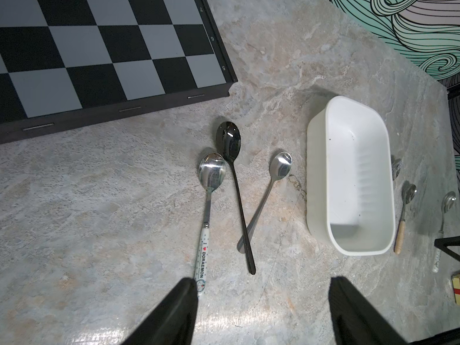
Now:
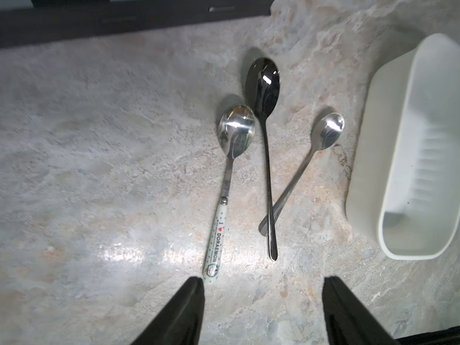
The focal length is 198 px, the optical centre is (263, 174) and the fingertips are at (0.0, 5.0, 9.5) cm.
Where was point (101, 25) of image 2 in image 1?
[118, 113]
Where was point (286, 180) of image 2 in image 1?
[255, 205]
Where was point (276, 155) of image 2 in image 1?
[244, 187]
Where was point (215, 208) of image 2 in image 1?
[199, 232]
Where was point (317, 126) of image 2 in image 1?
[272, 163]
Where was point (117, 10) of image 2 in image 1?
[129, 104]
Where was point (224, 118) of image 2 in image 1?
[202, 162]
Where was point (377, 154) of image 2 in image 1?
[318, 176]
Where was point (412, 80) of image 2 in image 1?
[328, 125]
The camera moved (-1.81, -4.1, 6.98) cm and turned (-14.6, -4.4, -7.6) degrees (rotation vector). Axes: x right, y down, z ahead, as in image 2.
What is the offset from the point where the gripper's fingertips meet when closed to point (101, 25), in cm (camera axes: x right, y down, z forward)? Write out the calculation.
In image 1: (118, 113)
Lens distortion: small
With the camera's turn undone = (118, 113) rotated by (14.6, 4.4, 7.6) degrees = (136, 37)
Disparity in x = 136 - 101 = 35 px
Pixels from centre = 136 - 263 = -127 px
Depth = (focal length · move right - pixels from centre · move ahead) / disparity = (198 · (-1.81) - (-127) · 6.98) / 35 = (-358.38 - (-886.46)) / 35 = 528.08 / 35 = 15.1 cm
Right of the camera ≈ -12.4 cm
Down from the camera ≈ -10.7 cm
Offset = (right, down, depth) - fingertips = (-12.4, -10.7, 15.1) - (0.0, 5.0, 9.5) = (-12.4, -15.7, 5.6) cm
Would the fingertips close on that exact spot? no
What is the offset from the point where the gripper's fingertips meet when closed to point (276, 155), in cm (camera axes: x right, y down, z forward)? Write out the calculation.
In image 1: (244, 187)
Lens distortion: small, but non-square pixels can throw off triangulation
Estimated depth ≈ 23.2 cm
Right of the camera ≈ 1.4 cm
Down from the camera ≈ -2.0 cm
Offset = (right, down, depth) - fingertips = (1.4, -2.0, 23.2) - (0.0, 5.0, 9.5) = (1.4, -7.0, 13.7) cm
Would the fingertips close on that exact spot? no
